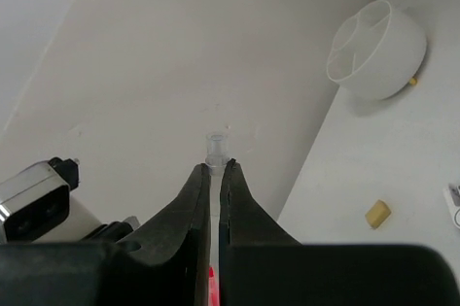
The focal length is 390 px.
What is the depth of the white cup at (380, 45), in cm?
57.5
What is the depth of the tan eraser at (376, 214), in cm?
56.2
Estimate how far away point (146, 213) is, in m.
0.764
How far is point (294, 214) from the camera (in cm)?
73.6
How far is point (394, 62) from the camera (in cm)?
56.4
